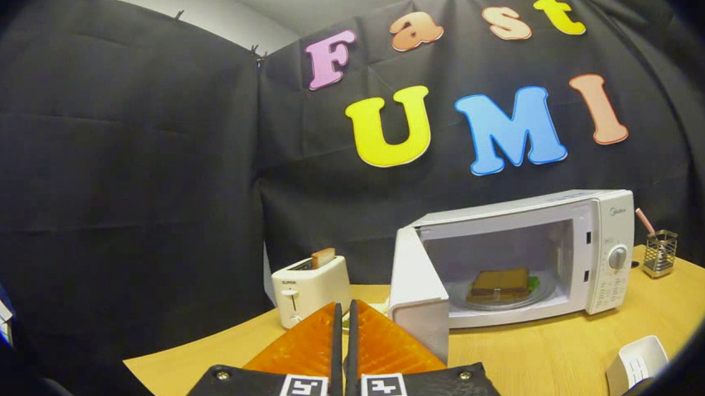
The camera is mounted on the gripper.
Q1. How far is the spot at pixel (546, 69) from where the picture was taken in centimetres? Round it.
A1. 65

Q2. Tell me if the spot at pixel (498, 298) is farther away than the white boxy microwave at (532, 257).
A2. No

Q3. please estimate depth for the spot at pixel (437, 11)
Measure in centimetres. Round it.
A3. 84

Q4. Give the depth of the spot at pixel (390, 363) relative to the camera. Measure in centimetres. Round it.
A4. 8

Q5. Give the depth of the spot at pixel (545, 334) relative to the camera. Measure in centimetres. Round it.
A5. 31

